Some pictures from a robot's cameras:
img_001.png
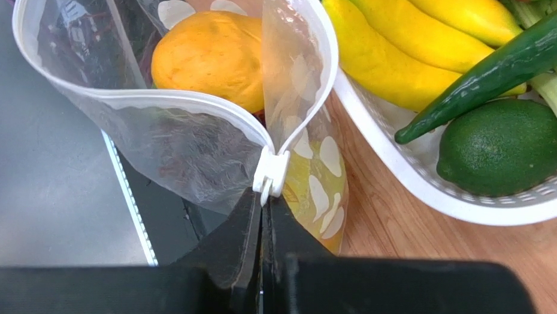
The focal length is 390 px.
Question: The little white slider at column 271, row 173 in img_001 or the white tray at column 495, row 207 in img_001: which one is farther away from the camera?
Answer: white tray

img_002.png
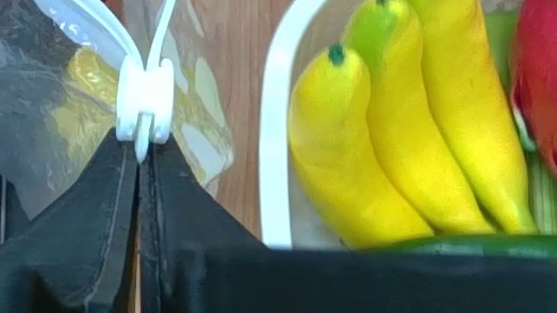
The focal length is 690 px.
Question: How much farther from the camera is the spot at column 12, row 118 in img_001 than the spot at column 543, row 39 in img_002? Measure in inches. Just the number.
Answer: 7.1

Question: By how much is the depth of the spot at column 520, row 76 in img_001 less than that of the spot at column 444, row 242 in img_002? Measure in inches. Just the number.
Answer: 3.2

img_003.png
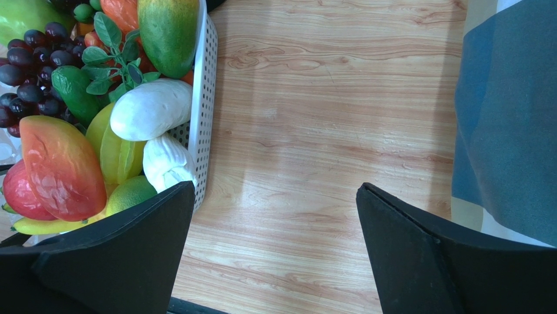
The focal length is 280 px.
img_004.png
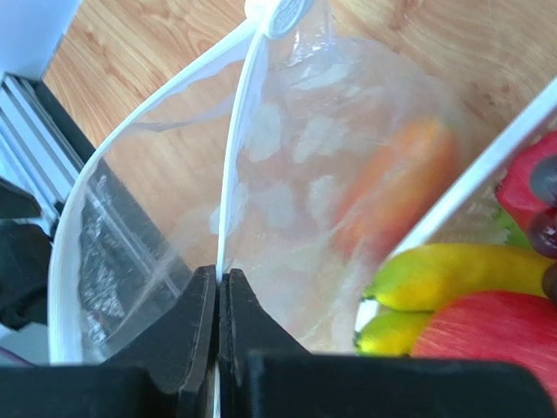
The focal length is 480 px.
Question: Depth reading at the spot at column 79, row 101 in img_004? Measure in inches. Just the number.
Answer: 20.9

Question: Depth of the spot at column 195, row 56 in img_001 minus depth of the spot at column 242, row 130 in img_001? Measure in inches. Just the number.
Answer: 3.3

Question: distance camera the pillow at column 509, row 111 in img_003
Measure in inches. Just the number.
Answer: 8.0

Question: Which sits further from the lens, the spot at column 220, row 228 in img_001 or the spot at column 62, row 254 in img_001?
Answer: spot at column 62, row 254 in img_001

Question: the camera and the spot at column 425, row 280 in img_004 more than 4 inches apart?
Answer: Yes.

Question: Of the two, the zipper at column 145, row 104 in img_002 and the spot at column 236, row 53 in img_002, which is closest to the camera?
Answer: zipper at column 145, row 104 in img_002

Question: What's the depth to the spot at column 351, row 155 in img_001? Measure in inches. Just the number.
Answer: 14.2

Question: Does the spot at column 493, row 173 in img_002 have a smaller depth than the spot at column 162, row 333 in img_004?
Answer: No.

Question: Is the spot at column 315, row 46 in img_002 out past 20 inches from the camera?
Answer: No.

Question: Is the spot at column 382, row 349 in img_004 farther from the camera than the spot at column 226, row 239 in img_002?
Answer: Yes.

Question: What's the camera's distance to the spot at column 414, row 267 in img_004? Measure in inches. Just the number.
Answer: 9.9

